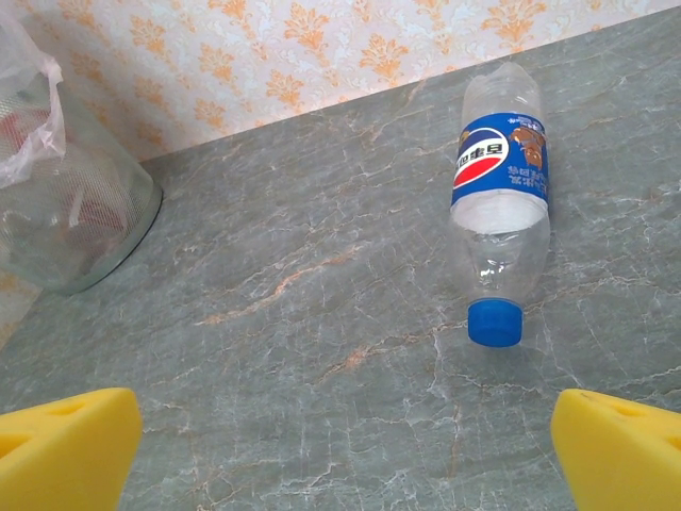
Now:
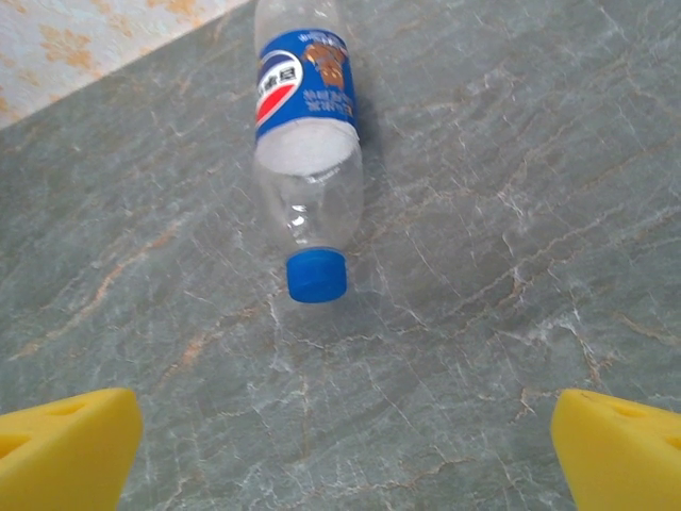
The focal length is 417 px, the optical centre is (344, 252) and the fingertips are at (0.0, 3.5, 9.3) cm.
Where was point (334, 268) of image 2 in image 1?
[514, 320]
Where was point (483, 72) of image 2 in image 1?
[678, 177]
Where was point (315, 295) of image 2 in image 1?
[490, 339]
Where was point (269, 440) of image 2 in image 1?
[418, 452]
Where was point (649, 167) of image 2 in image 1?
out of view
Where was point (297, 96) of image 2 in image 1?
[501, 169]
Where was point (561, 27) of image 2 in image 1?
out of view
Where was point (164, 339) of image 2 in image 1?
[331, 341]
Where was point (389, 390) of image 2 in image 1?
[543, 440]
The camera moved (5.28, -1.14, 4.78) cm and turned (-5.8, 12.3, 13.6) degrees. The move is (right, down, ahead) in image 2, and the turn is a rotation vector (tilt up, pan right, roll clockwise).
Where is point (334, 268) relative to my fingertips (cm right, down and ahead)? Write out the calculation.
Same point in image 1: (514, 320)
Lens distortion: small
Without the rotation = (514, 320) rotated by (5.8, -12.3, -13.6) degrees = (422, 246)
Disparity in x = 422 - 334 = 88 px
Pixels from centre = 422 - 344 = 78 px
Depth = (focal length * move right - pixels from centre * move ahead) / disparity = (417 * 5.28 - 78 * 4.78) / 88 = (2201.76 - 372.84) / 88 = 1828.92 / 88 = 20.8 cm
Right of the camera = (x - centre x) * depth / focal length = (334 - 344) * 20.8 / 417 = -0.5 cm
Down from the camera = (y - centre y) * depth / focal length = (268 - 252) * 20.8 / 417 = 0.8 cm
Offset = (right, down, depth) - fingertips = (-0.5, 0.8, 20.8) - (0.0, 3.5, 9.3) = (-0.5, -2.7, 11.5) cm
Between the fingers? no
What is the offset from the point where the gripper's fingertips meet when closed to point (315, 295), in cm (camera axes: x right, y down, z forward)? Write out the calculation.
Same point in image 1: (490, 339)
Lens distortion: small
Without the rotation = (490, 339) rotated by (5.8, -12.3, -13.6) degrees = (405, 269)
Disparity in x = 405 - 315 = 90 px
Pixels from centre = 405 - 344 = 61 px
Depth = (focal length * move right - pixels from centre * move ahead) / disparity = (417 * 5.28 - 61 * 4.78) / 90 = (2201.76 - 291.58) / 90 = 1910.18 / 90 = 21.2 cm
Right of the camera = (x - centre x) * depth / focal length = (315 - 344) * 21.2 / 417 = -1.5 cm
Down from the camera = (y - centre y) * depth / focal length = (295 - 252) * 21.2 / 417 = 2.2 cm
Offset = (right, down, depth) - fingertips = (-1.5, 2.2, 21.2) - (0.0, 3.5, 9.3) = (-1.5, -1.3, 11.9) cm
Between the fingers? no
